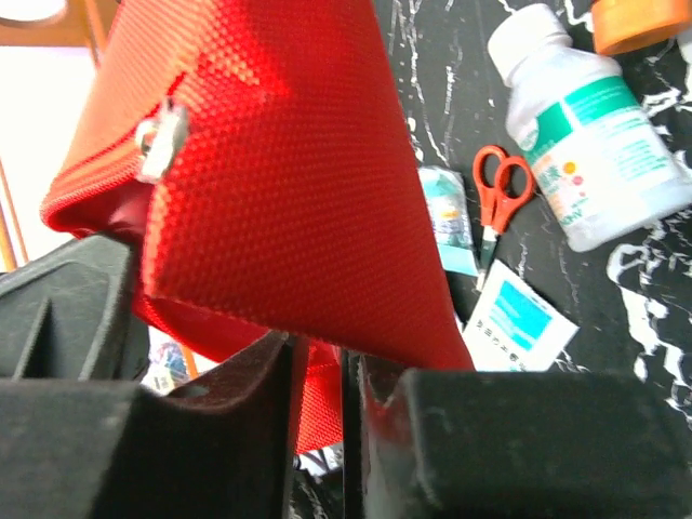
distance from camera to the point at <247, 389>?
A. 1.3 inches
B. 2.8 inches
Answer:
B. 2.8 inches
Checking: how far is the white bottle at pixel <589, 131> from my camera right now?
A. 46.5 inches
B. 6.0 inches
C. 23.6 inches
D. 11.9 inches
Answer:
B. 6.0 inches
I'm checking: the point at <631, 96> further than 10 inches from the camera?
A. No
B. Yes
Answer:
A. No
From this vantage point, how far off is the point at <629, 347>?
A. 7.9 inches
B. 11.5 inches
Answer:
A. 7.9 inches
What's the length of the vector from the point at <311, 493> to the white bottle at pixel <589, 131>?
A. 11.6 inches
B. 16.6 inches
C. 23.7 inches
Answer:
B. 16.6 inches
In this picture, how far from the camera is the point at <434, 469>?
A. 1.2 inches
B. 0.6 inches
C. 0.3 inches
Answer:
A. 1.2 inches
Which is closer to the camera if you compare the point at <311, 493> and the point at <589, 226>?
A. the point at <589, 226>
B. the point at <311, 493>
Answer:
A. the point at <589, 226>
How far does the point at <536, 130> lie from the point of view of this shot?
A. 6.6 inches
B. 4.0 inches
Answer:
A. 6.6 inches
